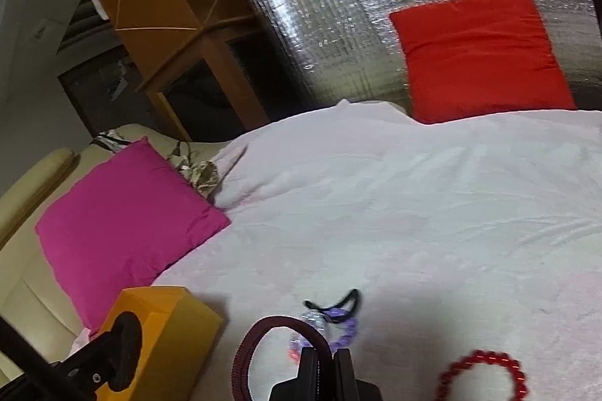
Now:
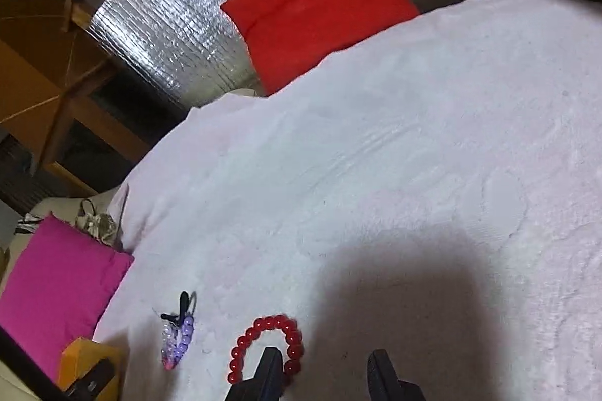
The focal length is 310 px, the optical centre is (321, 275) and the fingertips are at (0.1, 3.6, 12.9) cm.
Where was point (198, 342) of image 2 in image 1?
[372, 350]
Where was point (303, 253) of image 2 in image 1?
[520, 301]
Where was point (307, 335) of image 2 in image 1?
[531, 379]
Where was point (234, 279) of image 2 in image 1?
[430, 298]
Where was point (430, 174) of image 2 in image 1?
out of view
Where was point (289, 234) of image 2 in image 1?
[505, 278]
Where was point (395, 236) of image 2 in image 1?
out of view
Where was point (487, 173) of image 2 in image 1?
out of view
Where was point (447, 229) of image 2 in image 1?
out of view
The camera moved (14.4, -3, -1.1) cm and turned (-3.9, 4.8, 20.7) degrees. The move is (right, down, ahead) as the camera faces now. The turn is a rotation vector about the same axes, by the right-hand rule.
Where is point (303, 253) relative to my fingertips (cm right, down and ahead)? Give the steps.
In image 1: (520, 301)
Lens distortion: too large to triangulate
Depth by eye ≈ 22.2 cm
Right of the camera = (x - centre x) × depth / focal length = (303 - 321) × 22.2 / 310 = -1.3 cm
Down from the camera = (y - centre y) × depth / focal length = (253 - 275) × 22.2 / 310 = -1.6 cm
Offset = (right, down, depth) - fingertips = (-1.3, -1.6, 22.2) - (0.1, 3.6, 12.9) = (-1.4, -5.2, 9.3) cm
If I closed now, would that point be between the fingertips? no
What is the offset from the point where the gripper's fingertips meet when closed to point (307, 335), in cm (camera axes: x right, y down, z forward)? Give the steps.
In image 1: (531, 379)
Lens distortion: too large to triangulate
Depth by eye ≈ 18.5 cm
Right of the camera = (x - centre x) × depth / focal length = (307 - 321) × 18.5 / 310 = -0.8 cm
Down from the camera = (y - centre y) × depth / focal length = (335 - 275) × 18.5 / 310 = 3.6 cm
Offset = (right, down, depth) - fingertips = (-0.8, 3.6, 18.5) - (0.1, 3.6, 12.9) = (-0.9, 0.0, 5.6) cm
If I closed now, would that point be between the fingertips? no
